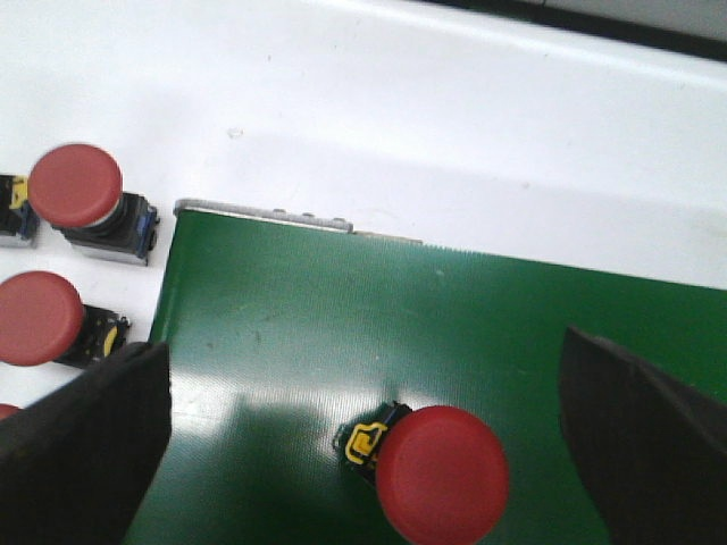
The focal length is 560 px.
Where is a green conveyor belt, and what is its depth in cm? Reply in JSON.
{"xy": [297, 328], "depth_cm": 23.8}
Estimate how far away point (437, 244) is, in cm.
32.6
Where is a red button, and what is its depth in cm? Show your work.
Location: (443, 464)
Endpoints: (376, 475), (507, 475)
Apparent span = 507 - 376 = 131 px
True span ≈ 3.9 cm
Depth = focal length × true span / apparent span = 560 × 3.9 / 131 = 16.7 cm
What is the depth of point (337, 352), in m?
0.237
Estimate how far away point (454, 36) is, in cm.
37.1
